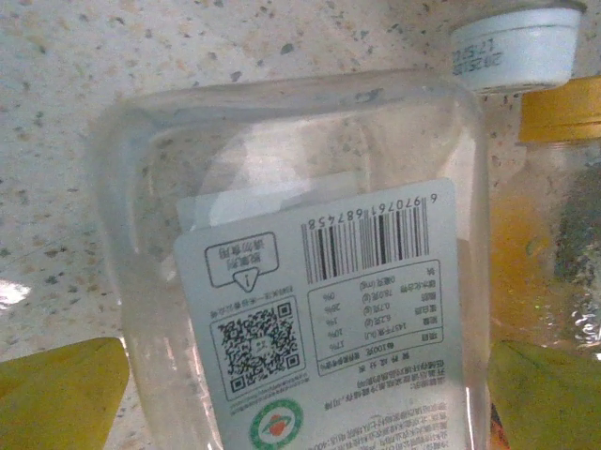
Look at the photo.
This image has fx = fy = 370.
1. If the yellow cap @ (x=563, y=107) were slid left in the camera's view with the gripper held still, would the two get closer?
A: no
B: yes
B: yes
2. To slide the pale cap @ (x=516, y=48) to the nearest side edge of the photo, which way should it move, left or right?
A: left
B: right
B: right
